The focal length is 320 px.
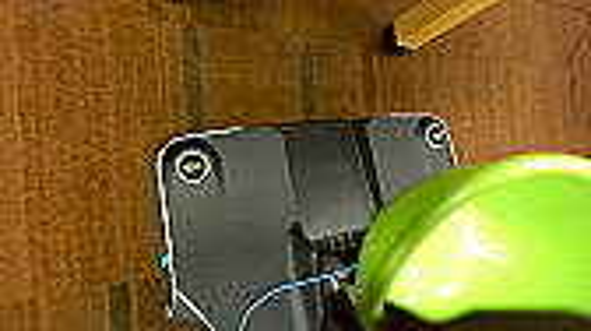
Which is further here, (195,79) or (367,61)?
(367,61)

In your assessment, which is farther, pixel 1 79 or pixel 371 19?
pixel 371 19

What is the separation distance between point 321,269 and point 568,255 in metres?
0.417

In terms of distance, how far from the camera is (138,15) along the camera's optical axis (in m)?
0.776

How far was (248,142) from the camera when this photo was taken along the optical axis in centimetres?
58.6

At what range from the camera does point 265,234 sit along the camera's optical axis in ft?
1.849

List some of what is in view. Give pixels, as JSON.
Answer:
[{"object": "lime-green bowl", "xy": [480, 234]}]

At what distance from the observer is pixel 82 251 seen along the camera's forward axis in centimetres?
71.6

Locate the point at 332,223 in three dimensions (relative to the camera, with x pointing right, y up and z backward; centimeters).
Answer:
(7.4, -11.6, -63.7)

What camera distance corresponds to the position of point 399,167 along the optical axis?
697 millimetres

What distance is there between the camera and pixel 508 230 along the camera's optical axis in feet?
0.485

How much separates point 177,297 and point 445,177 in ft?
1.623

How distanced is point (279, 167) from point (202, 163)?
14.0 centimetres

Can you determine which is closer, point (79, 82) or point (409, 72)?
point (79, 82)

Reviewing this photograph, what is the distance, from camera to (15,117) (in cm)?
68.3

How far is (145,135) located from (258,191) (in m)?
0.377

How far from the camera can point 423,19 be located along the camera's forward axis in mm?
900

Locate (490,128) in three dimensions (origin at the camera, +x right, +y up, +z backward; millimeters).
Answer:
(769, 146, -1256)
